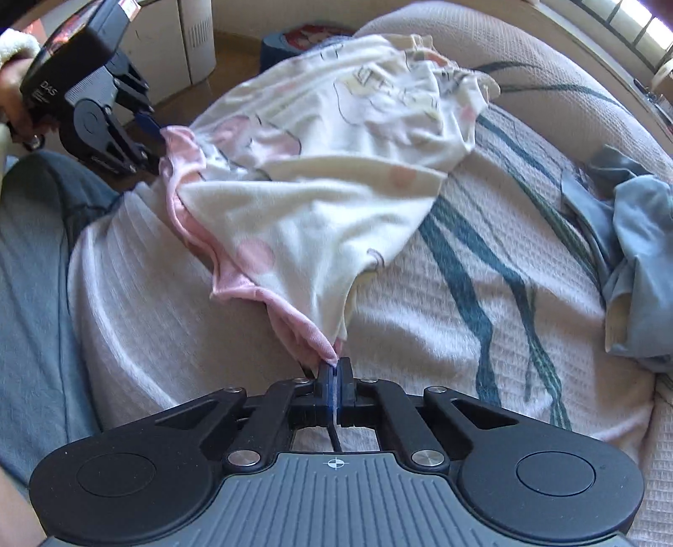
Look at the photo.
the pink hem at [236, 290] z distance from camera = 148 millimeters
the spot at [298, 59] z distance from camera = 249 millimeters
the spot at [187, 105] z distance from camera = 646 millimeters
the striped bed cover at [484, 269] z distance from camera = 207 millimeters
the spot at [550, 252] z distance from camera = 239 millimeters
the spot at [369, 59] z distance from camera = 259 millimeters
